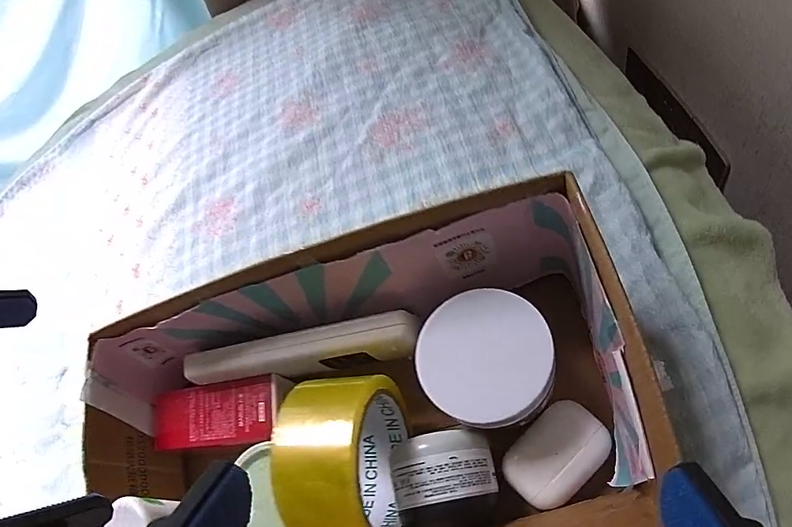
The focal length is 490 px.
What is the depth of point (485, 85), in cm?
36.8
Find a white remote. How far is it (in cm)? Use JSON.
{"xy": [302, 350], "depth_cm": 26.3}
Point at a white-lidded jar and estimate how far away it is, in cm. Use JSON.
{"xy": [483, 366], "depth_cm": 23.1}
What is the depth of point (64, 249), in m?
0.44
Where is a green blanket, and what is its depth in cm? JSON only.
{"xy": [752, 295], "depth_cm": 27.7}
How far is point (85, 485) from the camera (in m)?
0.22
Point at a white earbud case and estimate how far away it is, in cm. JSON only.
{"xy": [554, 457], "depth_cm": 24.3}
